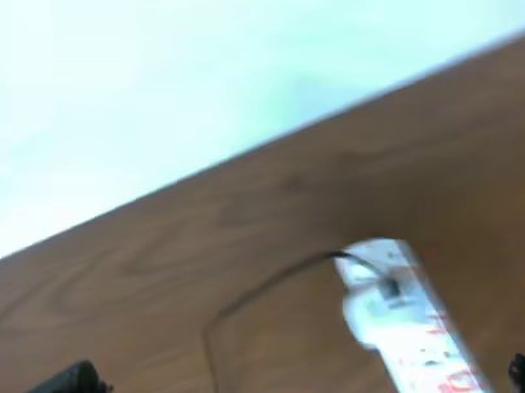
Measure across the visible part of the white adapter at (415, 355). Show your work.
True size: about 7.3 cm
Endpoints: (389, 371), (455, 332)
Size in pixels = sqrt((455 - 389)^2 + (371 - 332)^2) = 77 px
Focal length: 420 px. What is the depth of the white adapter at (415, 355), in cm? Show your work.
Depth = focal length * true size / size in pixels = 420 * 7.3 / 77 = 39.8 cm
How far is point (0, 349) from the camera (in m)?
0.50
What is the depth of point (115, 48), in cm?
41.4
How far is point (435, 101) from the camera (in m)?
0.53
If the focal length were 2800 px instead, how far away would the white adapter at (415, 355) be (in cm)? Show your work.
Depth = focal length * true size / size in pixels = 2800 * 7.3 / 77 = 265.5 cm
